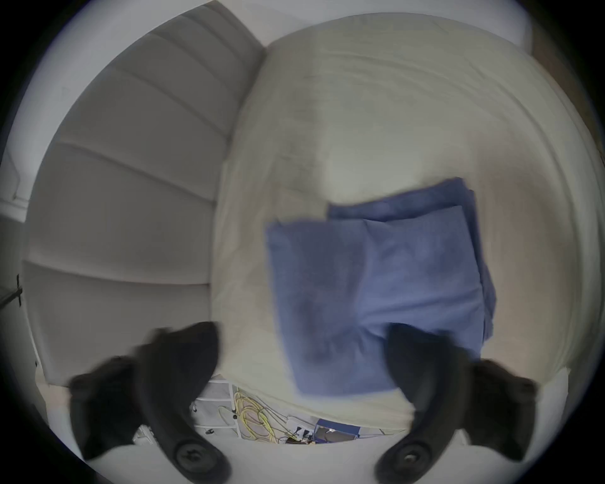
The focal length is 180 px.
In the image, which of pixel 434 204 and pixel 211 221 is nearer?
pixel 434 204

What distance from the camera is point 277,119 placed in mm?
297

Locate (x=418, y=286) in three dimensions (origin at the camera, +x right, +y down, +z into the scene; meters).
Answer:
(0.117, 0.045, 0.154)

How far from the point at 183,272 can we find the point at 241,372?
20.2 cm

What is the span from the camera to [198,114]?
261 millimetres

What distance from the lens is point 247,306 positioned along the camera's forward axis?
0.261 metres

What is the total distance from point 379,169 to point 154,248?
1.103 ft

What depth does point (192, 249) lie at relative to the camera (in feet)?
0.906

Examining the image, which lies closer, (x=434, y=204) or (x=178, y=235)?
(x=434, y=204)

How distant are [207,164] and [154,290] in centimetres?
25.2

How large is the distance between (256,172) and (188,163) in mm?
131

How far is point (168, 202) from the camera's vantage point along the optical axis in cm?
23.1

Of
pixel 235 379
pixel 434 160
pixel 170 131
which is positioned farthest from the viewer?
pixel 235 379

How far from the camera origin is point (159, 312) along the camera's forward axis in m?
0.207

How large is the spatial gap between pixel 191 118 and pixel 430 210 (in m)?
0.423

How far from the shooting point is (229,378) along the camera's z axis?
264mm

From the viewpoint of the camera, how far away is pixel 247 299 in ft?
0.864

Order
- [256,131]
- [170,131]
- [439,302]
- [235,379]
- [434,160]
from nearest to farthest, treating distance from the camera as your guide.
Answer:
[439,302], [434,160], [170,131], [235,379], [256,131]

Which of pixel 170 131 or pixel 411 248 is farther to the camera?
pixel 170 131

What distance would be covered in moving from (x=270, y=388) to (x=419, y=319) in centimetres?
24.5

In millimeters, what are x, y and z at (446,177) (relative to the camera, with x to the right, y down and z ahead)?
(173, -78, 161)

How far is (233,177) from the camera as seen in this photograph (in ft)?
1.058

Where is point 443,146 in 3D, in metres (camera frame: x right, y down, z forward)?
(0.185, -0.127, 0.164)
